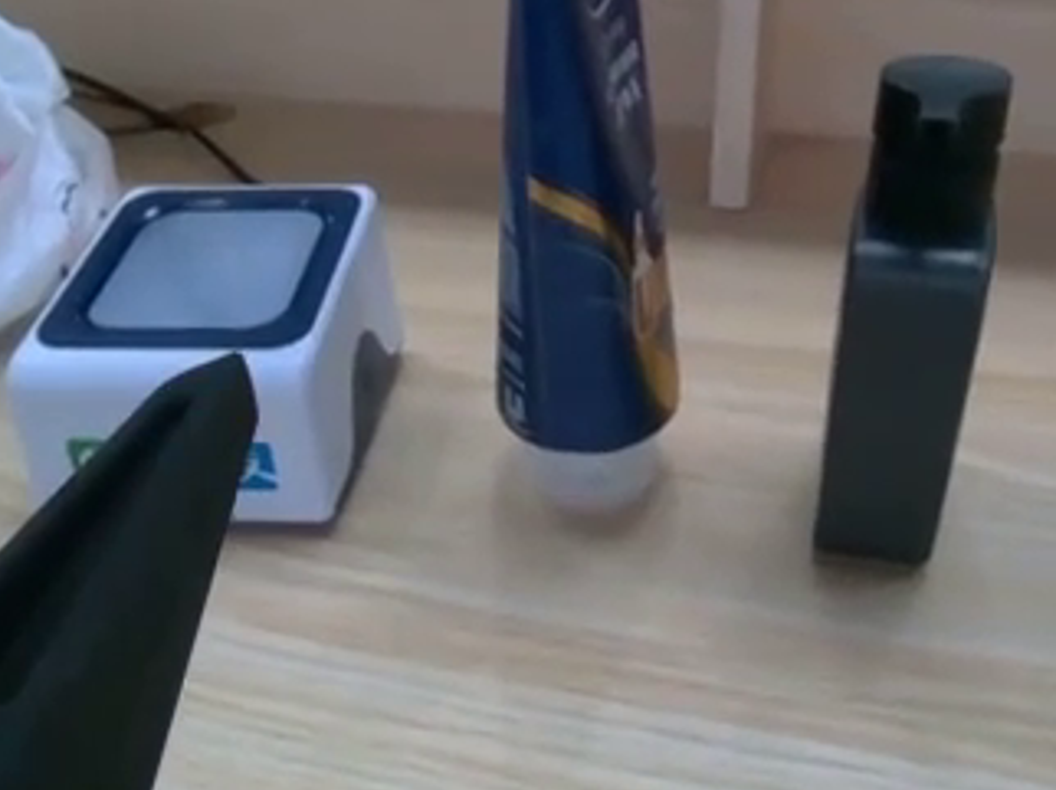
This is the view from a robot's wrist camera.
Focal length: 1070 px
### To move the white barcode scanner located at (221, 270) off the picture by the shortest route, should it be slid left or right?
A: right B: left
B

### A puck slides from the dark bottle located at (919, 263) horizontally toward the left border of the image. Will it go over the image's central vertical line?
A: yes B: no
A

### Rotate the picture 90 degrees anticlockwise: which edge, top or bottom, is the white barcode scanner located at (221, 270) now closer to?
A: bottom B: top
A

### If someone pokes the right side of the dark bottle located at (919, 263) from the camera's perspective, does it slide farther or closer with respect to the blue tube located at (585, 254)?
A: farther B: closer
B

